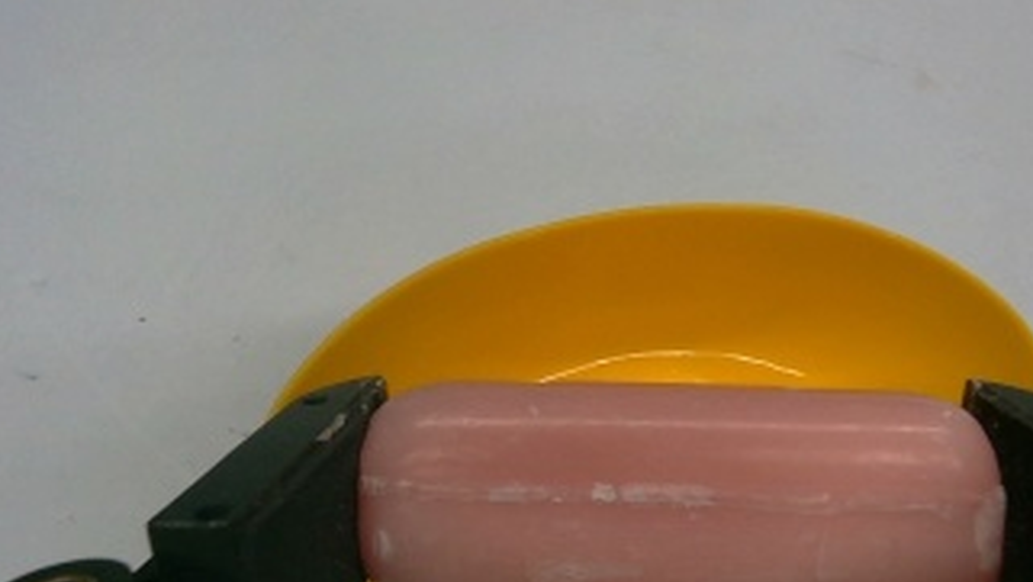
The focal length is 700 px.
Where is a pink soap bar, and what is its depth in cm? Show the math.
Position in the image: (574, 503)
Edges: (361, 497), (1001, 512)
Span in the image = sqrt((1001 - 361)**2 + (512 - 497)**2) = 640 px
Physical span ~ 7.1 cm
Depth = focal length * physical span / span in the image = 700 * 7.1 / 640 = 7.8 cm
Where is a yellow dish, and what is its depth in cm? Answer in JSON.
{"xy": [725, 294], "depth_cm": 13.5}
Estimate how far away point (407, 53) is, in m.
0.216
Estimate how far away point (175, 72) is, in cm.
20.7
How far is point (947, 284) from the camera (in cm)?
12.5
